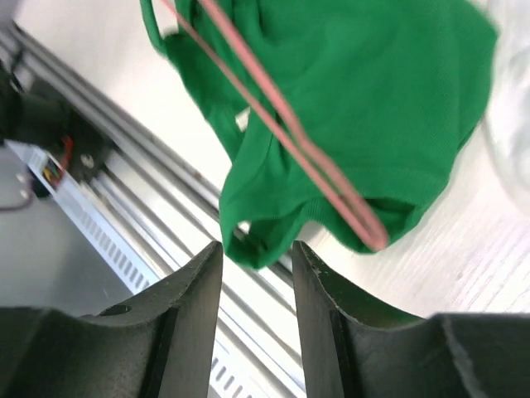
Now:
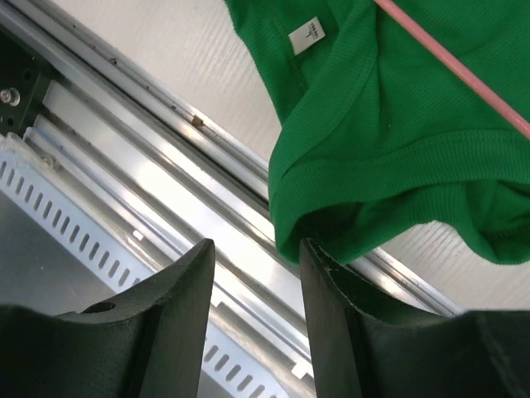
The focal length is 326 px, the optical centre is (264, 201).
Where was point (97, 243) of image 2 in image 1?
[126, 257]
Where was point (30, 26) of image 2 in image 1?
[107, 121]
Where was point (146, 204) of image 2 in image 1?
[159, 228]
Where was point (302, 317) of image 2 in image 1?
[252, 309]
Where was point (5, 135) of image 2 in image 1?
[80, 184]
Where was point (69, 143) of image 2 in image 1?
[118, 190]
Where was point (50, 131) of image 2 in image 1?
[108, 183]
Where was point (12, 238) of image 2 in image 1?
[74, 255]
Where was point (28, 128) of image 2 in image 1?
[94, 179]
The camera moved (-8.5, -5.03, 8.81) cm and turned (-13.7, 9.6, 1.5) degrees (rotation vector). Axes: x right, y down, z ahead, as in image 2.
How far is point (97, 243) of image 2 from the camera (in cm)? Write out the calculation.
Same point in image 1: (126, 257)
Lens distortion: small
With the camera's turn undone = (126, 257) rotated by (13.7, -9.6, -1.5) degrees = (59, 184)
Disparity in y = 184 - 243 = -59 px
Pixels from centre = 184 - 201 = -17 px
Depth = (focal length * move down - pixels from centre * move ahead) / disparity = (326 * (-5.03) - (-17) * 8.81) / (-59) = (-1639.78 - (-149.77)) / (-59) = -1490.01 / (-59) = 25.3 cm
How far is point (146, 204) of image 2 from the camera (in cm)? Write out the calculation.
Same point in image 1: (159, 228)
Lens distortion: small
With the camera's turn undone = (159, 228) rotated by (13.7, -9.6, -1.5) degrees = (93, 152)
Disparity in x = 93 - 146 = -53 px
Pixels from centre = 93 - 264 = -171 px
Depth = (focal length * move right - pixels from centre * move ahead) / disparity = (326 * (-8.5) - (-171) * 8.81) / (-53) = (-2771 - (-1506.51)) / (-53) = -1264.49 / (-53) = 23.9 cm
